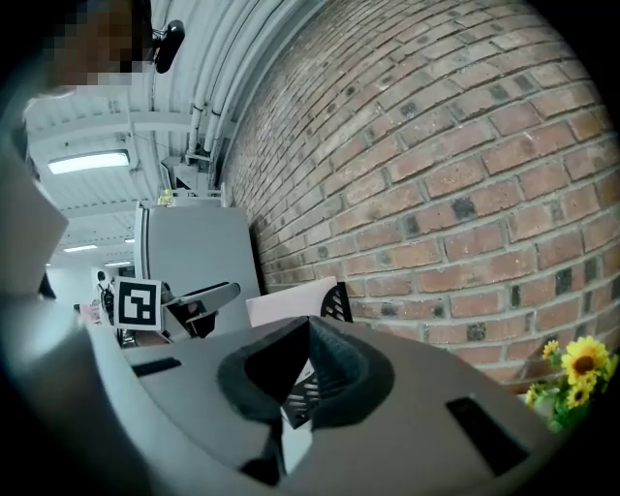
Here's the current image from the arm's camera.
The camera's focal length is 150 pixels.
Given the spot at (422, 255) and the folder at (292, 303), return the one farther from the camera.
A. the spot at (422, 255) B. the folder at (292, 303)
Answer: B
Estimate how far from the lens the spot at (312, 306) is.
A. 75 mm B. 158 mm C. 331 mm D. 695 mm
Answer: C
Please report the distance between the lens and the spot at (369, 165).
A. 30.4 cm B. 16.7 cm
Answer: A
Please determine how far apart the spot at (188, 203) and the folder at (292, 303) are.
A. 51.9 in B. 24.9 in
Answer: A
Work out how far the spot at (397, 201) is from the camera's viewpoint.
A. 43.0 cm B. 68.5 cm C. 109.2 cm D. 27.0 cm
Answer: D
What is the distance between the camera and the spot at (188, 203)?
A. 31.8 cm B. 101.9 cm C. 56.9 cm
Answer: B
